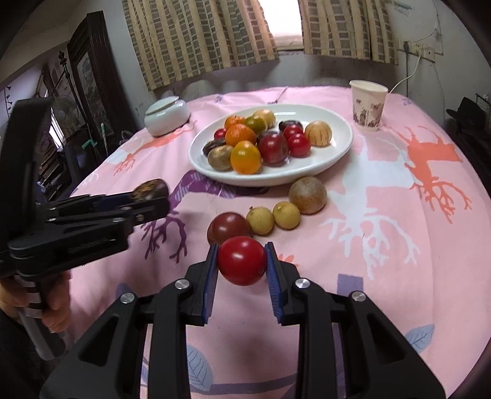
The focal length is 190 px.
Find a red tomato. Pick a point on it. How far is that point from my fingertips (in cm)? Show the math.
Where the fingertips would meet: at (244, 252), depth ≈ 12.9 cm
Red tomato: at (242, 260), depth ≈ 10.2 cm
Forward = object depth − fingertip depth = 10.2 − 12.9 = -2.7 cm
Right of the fingertips ≈ -0.2 cm
Down from the fingertips ≈ -0.3 cm
Straight-line distance = √(forward² + right² + down²) = √((-2.7)² + (-0.2)² + (-0.3)²) = 2.7 cm
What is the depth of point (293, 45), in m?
0.705
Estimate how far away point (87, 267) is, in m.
0.194
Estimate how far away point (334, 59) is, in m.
0.677
